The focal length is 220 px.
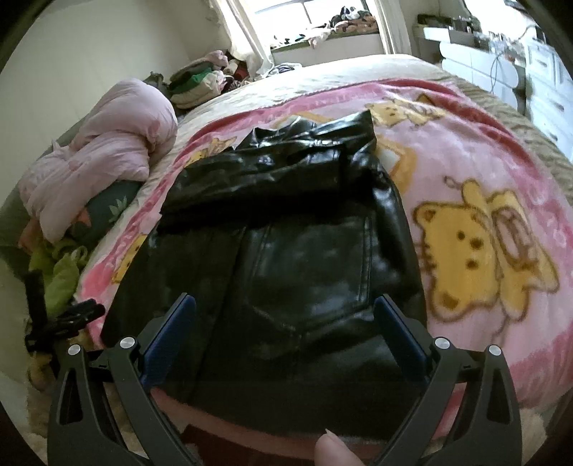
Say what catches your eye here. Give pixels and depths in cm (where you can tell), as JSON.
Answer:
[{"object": "rolled pink duvet", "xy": [107, 151], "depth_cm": 57.7}, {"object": "window", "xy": [286, 23]}]

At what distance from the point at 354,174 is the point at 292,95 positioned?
0.741 metres

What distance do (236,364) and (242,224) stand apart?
7.59 inches

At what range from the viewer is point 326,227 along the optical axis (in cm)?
25.8

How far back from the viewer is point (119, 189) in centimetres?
65.9

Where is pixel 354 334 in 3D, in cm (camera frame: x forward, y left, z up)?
(16.0, -5.7, -8.1)

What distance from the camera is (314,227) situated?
0.265m

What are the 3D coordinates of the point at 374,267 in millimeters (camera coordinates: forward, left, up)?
(196, -85, -31)

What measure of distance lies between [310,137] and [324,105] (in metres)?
0.297

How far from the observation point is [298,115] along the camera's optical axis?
568mm

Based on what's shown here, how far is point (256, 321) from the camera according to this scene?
20.3 cm

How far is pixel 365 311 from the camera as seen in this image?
0.172 m

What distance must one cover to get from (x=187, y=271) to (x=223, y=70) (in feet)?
7.668

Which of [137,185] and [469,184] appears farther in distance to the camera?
[137,185]

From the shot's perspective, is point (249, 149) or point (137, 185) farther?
point (137, 185)

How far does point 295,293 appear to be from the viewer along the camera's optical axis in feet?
0.691

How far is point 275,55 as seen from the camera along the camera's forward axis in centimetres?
207.5

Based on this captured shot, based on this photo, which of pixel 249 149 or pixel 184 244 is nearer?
pixel 184 244
